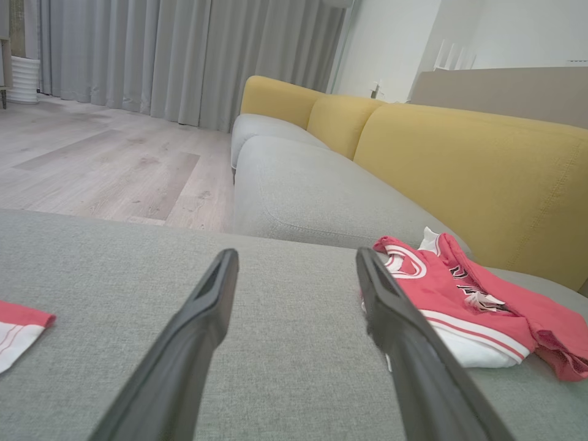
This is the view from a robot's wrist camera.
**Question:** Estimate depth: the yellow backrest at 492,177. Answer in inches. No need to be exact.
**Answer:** I'd estimate 31 inches.

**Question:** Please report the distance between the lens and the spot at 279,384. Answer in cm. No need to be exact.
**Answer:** That's 20 centimeters.

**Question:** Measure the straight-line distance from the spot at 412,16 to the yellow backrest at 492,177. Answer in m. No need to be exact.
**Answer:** My estimate is 1.65 meters.

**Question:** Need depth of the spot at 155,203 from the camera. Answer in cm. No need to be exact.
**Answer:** Around 132 centimeters.

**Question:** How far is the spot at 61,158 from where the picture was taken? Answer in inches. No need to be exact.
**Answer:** Looks like 60 inches.

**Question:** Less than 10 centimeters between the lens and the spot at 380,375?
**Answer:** No.

